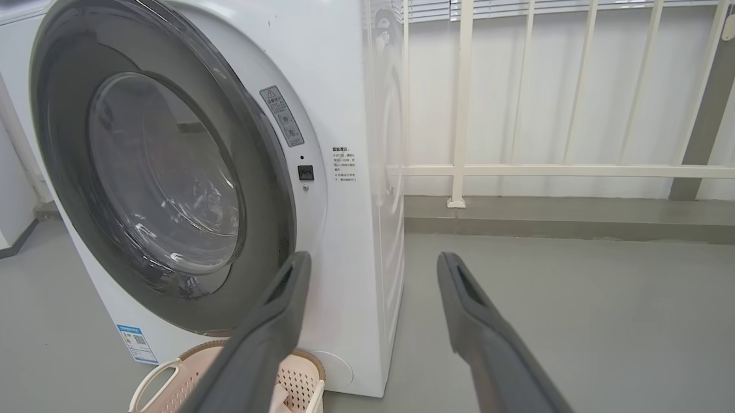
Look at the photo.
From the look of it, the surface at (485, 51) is 1.31 meters from the camera.
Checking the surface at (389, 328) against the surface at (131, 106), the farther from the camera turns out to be the surface at (389, 328).
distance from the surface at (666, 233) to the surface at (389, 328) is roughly 1.20 meters
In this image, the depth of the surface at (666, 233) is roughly 1.17 meters.
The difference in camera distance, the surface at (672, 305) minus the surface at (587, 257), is -0.27 meters.
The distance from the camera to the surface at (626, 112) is 1.26 meters.
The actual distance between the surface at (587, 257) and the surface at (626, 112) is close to 0.60 meters.
